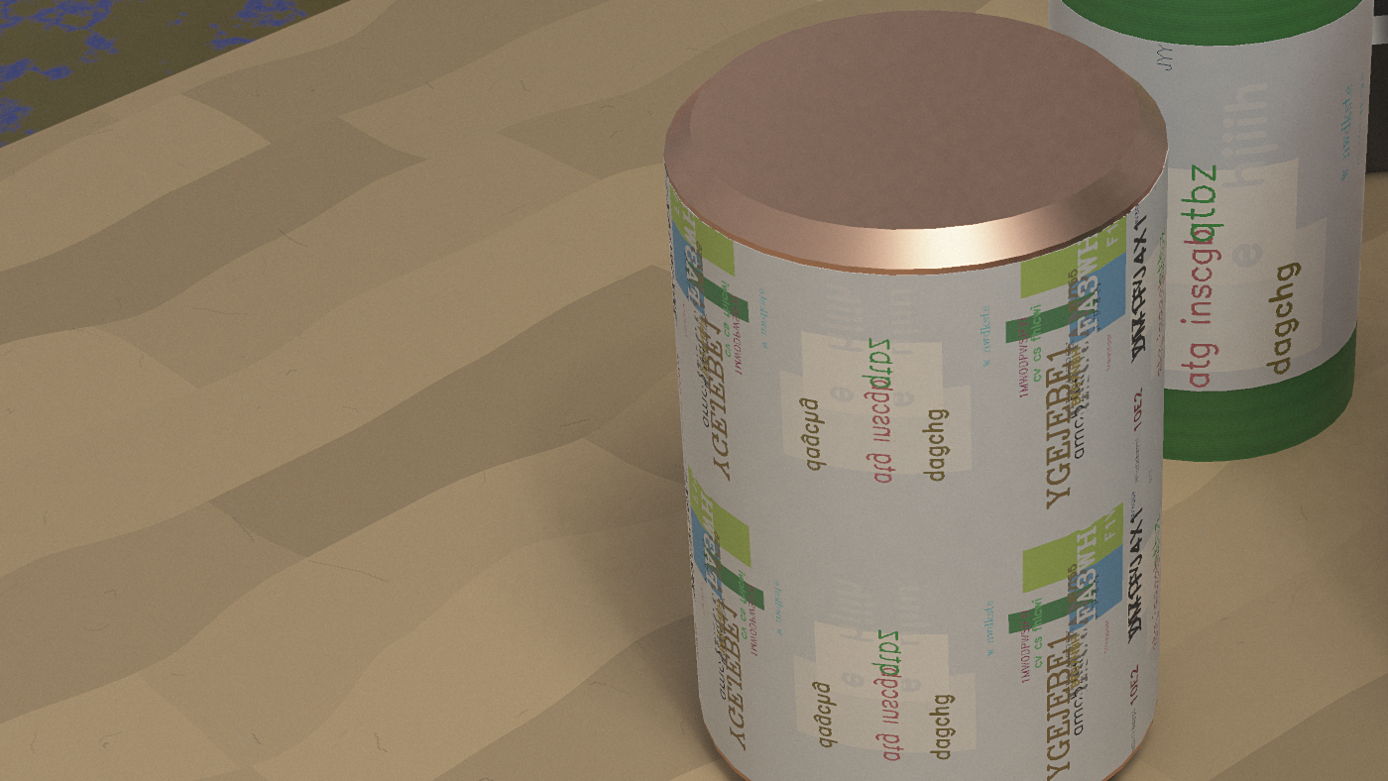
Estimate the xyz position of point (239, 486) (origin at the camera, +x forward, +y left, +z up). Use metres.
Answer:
(0.676, 0.082, -0.017)

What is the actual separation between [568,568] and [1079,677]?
0.371 feet

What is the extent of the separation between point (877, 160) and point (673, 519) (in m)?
0.135

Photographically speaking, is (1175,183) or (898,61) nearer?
(898,61)

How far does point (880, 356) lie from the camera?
1.744 feet

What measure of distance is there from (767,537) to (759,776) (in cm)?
4.8

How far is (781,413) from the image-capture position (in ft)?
1.786

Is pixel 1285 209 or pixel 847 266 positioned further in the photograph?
pixel 1285 209

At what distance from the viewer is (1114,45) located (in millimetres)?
628

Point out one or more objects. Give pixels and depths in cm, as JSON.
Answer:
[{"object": "can", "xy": [922, 400], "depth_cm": 53.5}]

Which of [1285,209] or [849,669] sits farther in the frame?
[1285,209]

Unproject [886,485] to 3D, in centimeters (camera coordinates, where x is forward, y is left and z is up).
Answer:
(54.4, -2.8, -1.4)

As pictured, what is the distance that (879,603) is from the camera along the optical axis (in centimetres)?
55.6

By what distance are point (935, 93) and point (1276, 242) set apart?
0.109 m

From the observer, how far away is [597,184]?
2.494 feet

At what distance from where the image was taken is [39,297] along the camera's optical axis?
0.735 meters

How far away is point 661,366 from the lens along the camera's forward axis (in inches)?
27.64

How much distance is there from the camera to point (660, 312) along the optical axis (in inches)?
28.27
